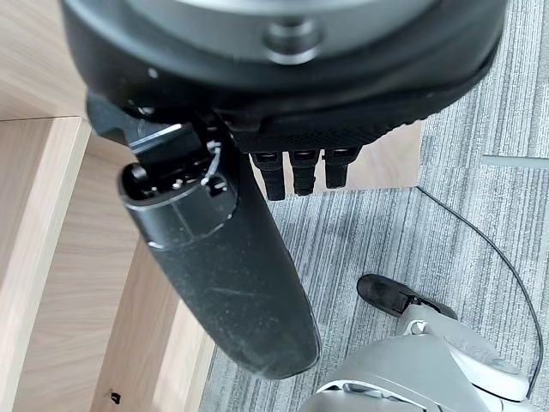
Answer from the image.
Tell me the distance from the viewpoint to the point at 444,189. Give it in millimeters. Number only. 546
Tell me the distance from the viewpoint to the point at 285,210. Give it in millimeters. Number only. 696
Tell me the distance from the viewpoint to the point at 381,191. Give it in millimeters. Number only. 600
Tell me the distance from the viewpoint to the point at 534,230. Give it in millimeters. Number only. 481
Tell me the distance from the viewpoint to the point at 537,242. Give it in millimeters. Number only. 478
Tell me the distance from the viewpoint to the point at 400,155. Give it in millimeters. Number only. 393
